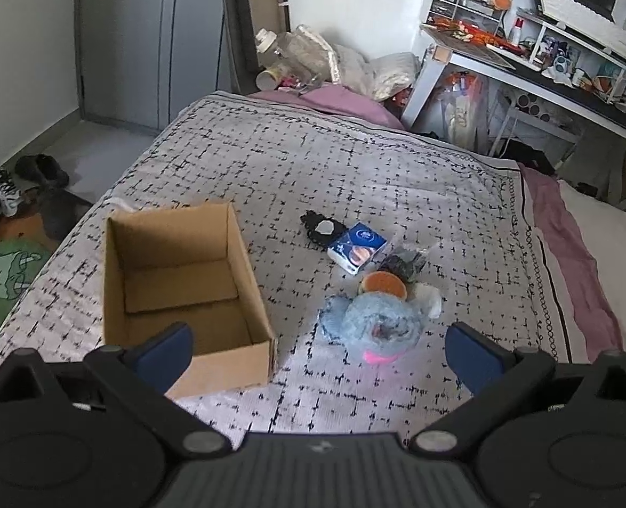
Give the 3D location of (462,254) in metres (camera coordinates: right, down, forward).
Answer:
(0.235, 0.003, 0.599)

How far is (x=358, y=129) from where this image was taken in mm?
847

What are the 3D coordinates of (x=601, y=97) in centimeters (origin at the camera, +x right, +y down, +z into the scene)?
(92.0, -48.4, 94.3)

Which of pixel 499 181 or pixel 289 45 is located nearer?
pixel 499 181

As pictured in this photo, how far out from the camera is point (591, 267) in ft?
1.98

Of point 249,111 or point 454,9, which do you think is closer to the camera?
point 249,111

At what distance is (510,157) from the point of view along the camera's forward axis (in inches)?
47.93

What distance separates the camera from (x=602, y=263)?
0.68m

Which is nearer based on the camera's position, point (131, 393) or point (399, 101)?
point (131, 393)

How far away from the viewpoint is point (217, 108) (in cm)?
81.8

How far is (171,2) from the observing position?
119.4 centimetres

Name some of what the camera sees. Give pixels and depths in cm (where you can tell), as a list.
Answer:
- orange toy [383,283]
- blue pack [359,247]: 54.0 cm
- desk [551,88]: 79.6 cm
- dark packet [403,259]: 51.7 cm
- white wad [430,299]
- box [182,291]: 47.2 cm

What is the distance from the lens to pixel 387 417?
0.39 meters

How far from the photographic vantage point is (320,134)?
807 mm

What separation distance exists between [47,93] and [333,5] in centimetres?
120.6

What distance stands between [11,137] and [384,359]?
1.56m

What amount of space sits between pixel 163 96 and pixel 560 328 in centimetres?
157.2

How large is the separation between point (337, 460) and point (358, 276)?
48.4 centimetres
